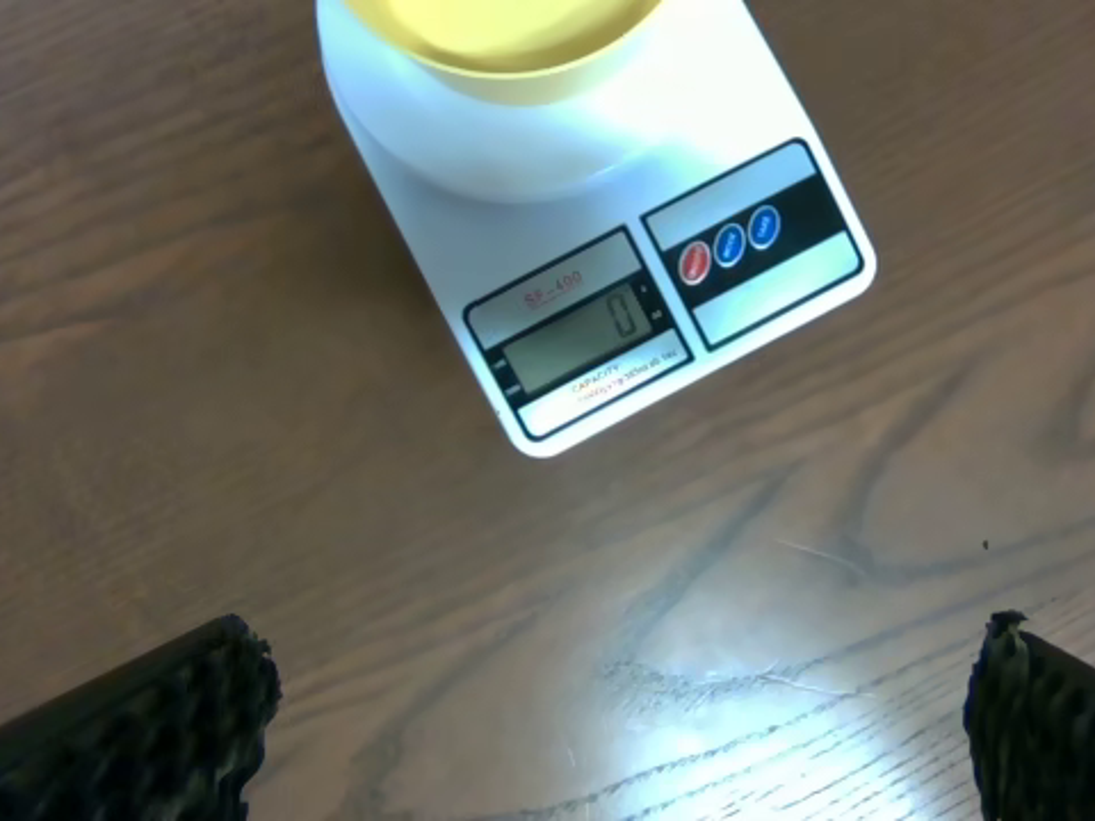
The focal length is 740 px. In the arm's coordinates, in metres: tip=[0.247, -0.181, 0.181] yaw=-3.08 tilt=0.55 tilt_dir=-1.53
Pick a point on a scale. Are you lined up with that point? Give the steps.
Scale: at (578, 252)
Going straight down, the gripper lands at: (619, 545)
Gap right in the picture ≈ -0.015 m
Gap up in the picture ≈ 0.106 m
Picture right, in the arm's axes = (cos(yaw), sin(yaw)) = (cos(-3.08), sin(-3.08)) = (-0.998, -0.062)
Picture up, in the arm's axes = (-sin(yaw), cos(yaw)) = (0.062, -0.998)
Move = gap right · picture right + gap up · picture up = -0.015 · (-0.998, -0.062) + 0.106 · (0.062, -0.998) = (0.022, -0.105) m
Goal = tip + move = (0.247, -0.181) + (0.022, -0.105) = (0.269, -0.286) m
Distance to move = √(0.022² + (-0.105)²) = 0.107 m
Lined up (within 0.02 m)? 0.107 ≥ 0.02, so no
